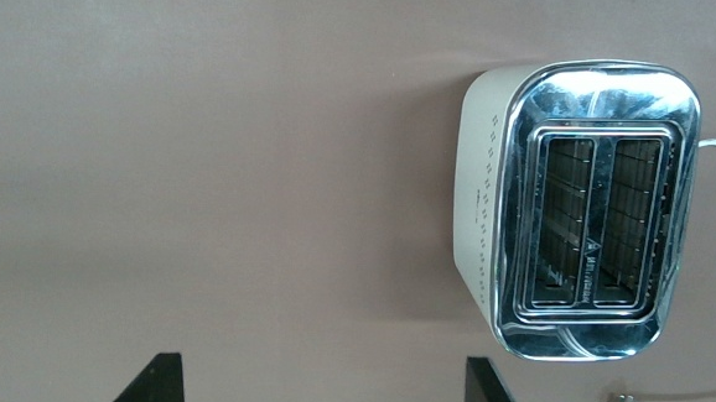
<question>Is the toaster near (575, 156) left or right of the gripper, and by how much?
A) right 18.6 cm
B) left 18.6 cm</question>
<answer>A) right 18.6 cm</answer>
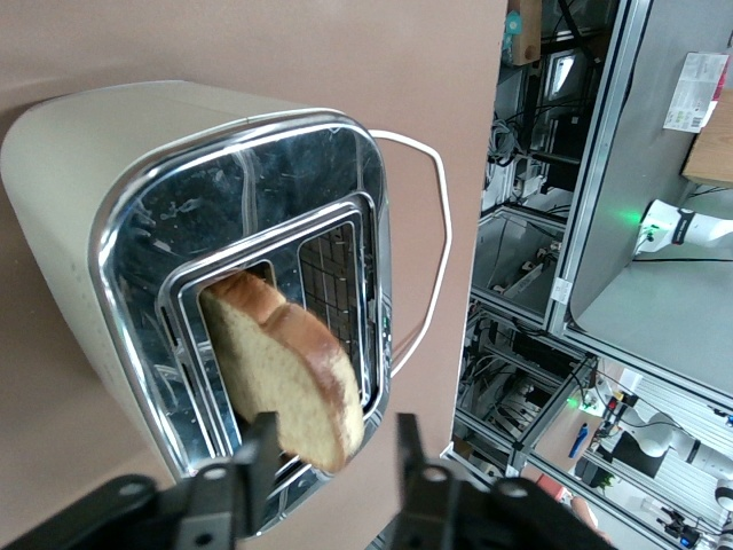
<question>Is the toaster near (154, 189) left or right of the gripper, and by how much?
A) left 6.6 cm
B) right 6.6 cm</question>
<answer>A) left 6.6 cm</answer>
